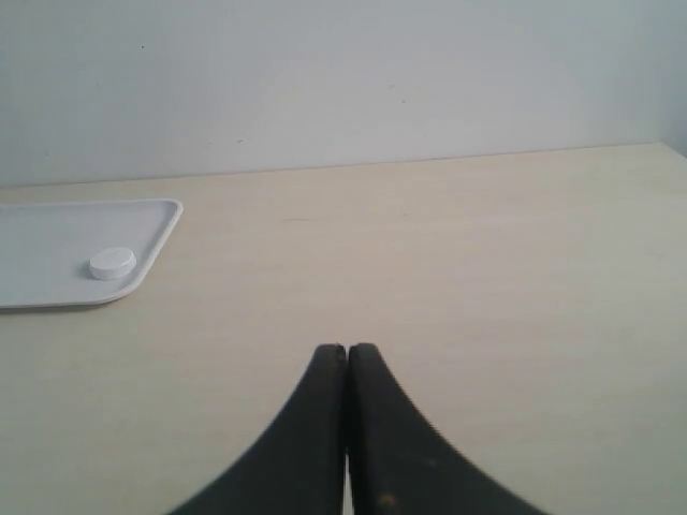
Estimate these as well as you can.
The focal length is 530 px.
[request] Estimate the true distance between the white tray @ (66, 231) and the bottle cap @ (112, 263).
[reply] roughly 11.4cm
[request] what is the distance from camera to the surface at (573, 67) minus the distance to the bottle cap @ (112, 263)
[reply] roughly 13.5cm
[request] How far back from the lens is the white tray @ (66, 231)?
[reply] roughly 58.8cm
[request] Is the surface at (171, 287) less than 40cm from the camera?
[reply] no
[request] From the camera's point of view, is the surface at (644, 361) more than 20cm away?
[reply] yes
